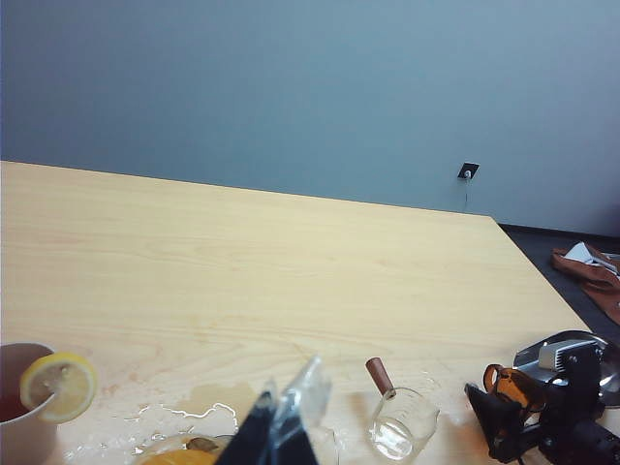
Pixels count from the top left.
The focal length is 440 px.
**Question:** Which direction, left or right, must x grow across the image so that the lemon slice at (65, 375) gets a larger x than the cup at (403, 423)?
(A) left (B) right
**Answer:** A

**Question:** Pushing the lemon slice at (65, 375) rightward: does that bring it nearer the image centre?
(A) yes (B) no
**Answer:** A

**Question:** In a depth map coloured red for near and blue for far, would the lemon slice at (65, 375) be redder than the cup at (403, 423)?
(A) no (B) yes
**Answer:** B

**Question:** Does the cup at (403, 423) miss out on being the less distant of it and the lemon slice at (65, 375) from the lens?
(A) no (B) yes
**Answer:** B

